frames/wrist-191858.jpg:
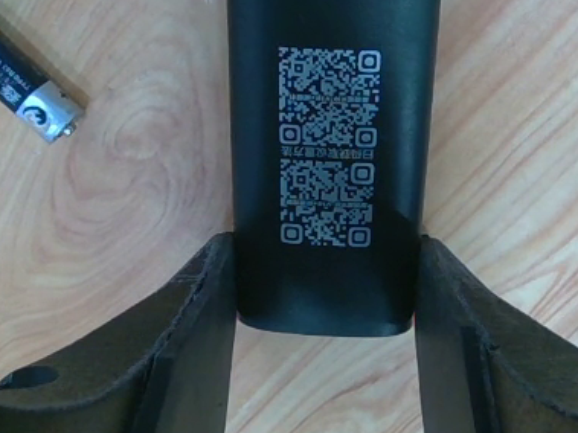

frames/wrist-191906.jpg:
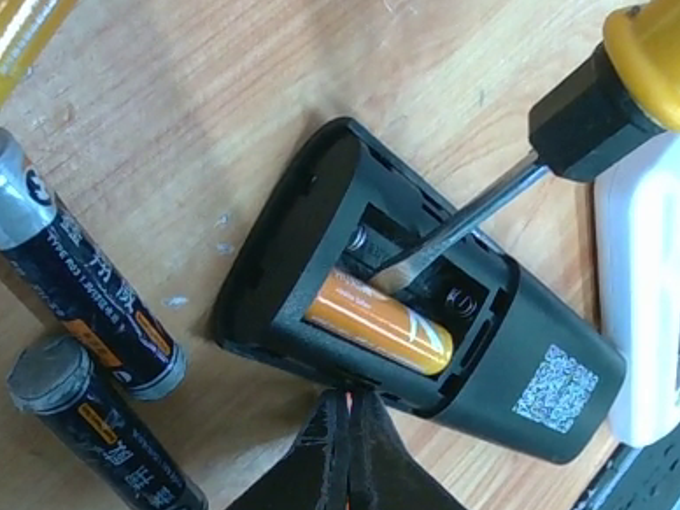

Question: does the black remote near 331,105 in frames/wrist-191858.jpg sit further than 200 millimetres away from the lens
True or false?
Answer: False.

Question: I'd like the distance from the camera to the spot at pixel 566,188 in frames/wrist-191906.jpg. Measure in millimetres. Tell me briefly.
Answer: 189 millimetres.

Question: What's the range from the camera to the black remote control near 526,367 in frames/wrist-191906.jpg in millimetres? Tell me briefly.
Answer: Looks like 169 millimetres.

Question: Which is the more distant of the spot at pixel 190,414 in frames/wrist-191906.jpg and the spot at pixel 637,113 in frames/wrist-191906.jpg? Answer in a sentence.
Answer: It's the spot at pixel 190,414 in frames/wrist-191906.jpg.

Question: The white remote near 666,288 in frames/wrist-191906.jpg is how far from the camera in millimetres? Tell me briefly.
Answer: Roughly 210 millimetres from the viewpoint.

